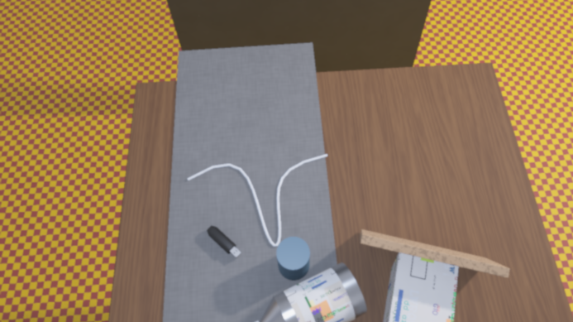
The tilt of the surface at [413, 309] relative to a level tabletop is 0°.
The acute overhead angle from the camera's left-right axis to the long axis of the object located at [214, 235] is 42°.
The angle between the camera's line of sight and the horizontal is 63°.
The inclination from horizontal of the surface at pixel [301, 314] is 12°.
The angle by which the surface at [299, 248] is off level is 0°.
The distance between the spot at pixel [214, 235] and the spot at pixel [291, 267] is 0.116 m.
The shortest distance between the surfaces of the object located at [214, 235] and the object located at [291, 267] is 0.047 m.
